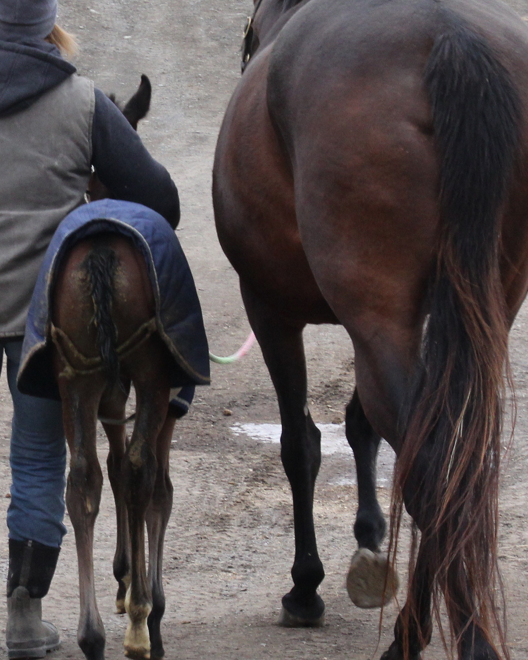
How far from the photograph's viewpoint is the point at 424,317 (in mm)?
5858

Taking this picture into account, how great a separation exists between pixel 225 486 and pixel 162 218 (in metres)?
3.27

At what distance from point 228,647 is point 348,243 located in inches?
68.7

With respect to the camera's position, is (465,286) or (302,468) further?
(302,468)

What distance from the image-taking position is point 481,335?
18.9ft

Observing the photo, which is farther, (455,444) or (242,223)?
(242,223)

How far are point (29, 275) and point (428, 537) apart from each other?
4.97 ft

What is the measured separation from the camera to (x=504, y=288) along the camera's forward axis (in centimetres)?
620

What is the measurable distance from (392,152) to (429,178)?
110 mm

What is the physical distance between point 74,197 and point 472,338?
57.6 inches

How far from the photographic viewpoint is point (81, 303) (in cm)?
607

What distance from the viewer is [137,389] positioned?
6.48 meters

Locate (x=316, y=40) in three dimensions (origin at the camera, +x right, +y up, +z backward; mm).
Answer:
(144, 788, -6313)

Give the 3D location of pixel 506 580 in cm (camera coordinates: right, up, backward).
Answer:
(83, -86, -797)

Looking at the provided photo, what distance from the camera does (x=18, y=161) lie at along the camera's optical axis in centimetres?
643

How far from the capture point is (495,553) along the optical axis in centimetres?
567

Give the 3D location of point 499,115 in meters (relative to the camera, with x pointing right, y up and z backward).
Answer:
(0.58, 0.53, -5.73)

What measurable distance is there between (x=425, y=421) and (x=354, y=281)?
0.44 metres

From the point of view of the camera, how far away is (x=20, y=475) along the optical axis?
22.4 feet

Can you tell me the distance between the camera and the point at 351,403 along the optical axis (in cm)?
855

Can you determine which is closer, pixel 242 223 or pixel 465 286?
pixel 465 286
